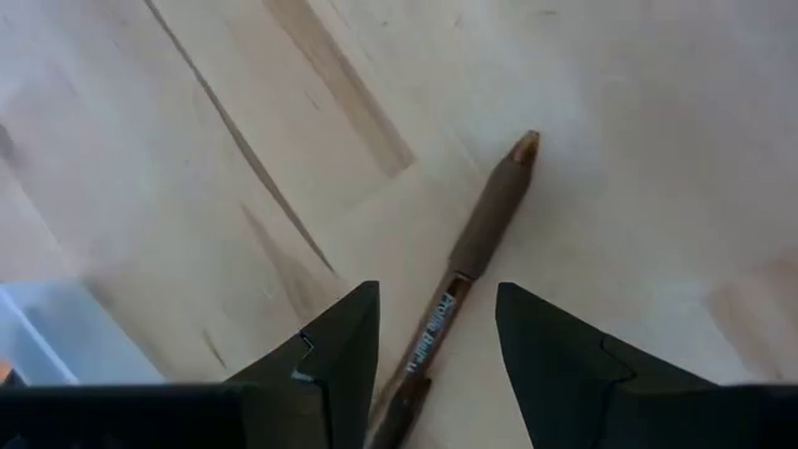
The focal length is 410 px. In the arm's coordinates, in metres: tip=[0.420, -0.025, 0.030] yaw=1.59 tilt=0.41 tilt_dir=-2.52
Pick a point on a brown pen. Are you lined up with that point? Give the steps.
Brown pen: at (480, 237)
Spot straight below the gripper: (448, 288)
Error right in the image ≈ 0.009 m
Error up in the image ≈ 0.016 m
Image right, in the arm's axes = (cos(yaw), sin(yaw)) = (cos(1.59), sin(1.59)) = (-0.019, 1.000)
Image up, in the arm's axes = (-sin(yaw), cos(yaw)) = (-1.000, -0.019)
Move = error right × image right + error up × image up = 0.009 × (-0.019, 1.000) + 0.016 × (-1.000, -0.019) = (-0.016, 0.009) m
Target = tip + move = (0.420, -0.025) + (-0.016, 0.009) = (0.404, -0.016) m
Distance to move = √((-0.016)² + 0.009²) = 0.018 m
Lined up (within 0.02 m)? 0.018 < 0.02, so yes
